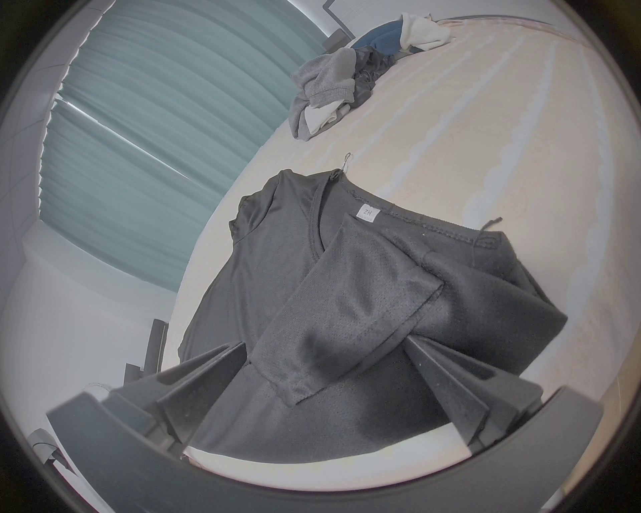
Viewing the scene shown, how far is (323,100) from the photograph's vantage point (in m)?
0.258

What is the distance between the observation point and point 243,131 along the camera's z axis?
3.851 ft

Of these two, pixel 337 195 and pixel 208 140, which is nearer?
pixel 337 195

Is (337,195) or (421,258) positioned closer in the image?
(421,258)

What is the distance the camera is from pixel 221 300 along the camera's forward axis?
0.910ft

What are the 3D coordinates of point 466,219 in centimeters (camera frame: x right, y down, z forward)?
(9.1, -2.3, 8.6)

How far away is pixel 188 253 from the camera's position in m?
1.758

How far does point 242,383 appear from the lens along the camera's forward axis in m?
0.152

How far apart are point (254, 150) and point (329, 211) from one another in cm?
154.8

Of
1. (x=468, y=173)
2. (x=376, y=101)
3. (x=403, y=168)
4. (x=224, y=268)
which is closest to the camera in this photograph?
(x=468, y=173)

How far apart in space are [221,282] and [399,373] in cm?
33.7

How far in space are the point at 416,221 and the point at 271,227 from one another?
20.6 cm

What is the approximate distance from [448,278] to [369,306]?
0.048 m

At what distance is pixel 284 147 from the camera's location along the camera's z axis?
47.5 cm

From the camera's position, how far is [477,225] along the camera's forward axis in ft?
0.262

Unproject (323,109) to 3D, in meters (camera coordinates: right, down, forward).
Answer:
(0.006, -0.289, 0.275)

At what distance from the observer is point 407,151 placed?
0.463 feet

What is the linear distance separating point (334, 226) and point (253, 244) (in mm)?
168

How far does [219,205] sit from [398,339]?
132.1 centimetres

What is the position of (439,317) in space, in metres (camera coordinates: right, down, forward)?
(0.062, 0.031, 0.076)

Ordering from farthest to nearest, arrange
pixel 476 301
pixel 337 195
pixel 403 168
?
pixel 337 195, pixel 403 168, pixel 476 301

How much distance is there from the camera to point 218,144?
1168mm
